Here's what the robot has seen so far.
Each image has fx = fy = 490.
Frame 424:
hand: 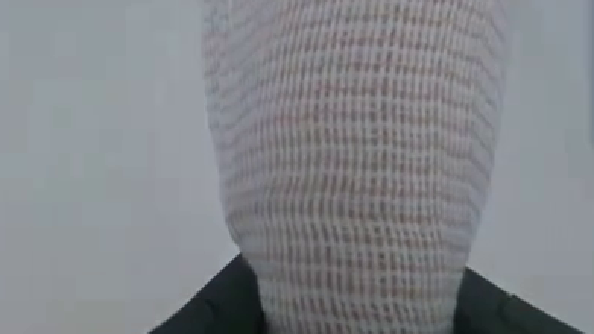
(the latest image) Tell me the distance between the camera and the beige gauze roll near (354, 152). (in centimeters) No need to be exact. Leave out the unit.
7
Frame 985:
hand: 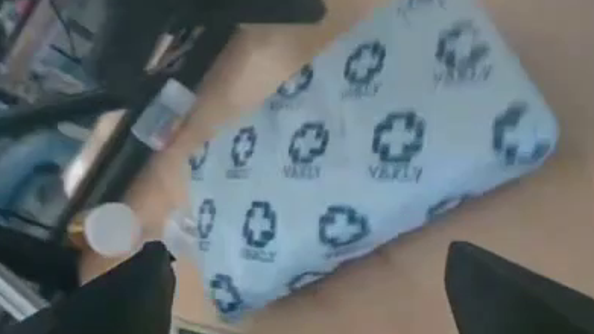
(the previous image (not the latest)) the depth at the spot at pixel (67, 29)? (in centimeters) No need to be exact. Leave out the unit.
28
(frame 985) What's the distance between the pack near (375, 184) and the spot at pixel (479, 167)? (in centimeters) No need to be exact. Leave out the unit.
4
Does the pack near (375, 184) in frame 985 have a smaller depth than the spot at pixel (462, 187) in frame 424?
no
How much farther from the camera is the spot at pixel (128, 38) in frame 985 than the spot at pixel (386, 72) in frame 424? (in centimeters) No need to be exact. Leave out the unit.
12
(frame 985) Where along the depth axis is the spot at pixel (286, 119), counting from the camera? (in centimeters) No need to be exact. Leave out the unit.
25
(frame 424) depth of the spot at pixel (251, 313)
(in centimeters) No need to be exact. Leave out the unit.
7
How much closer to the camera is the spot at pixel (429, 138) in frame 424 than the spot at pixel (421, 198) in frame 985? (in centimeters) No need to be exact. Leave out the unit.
13
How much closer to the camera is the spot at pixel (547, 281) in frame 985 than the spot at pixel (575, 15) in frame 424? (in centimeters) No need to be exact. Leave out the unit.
19
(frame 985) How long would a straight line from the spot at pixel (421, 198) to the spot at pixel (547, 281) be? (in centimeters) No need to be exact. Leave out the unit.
11
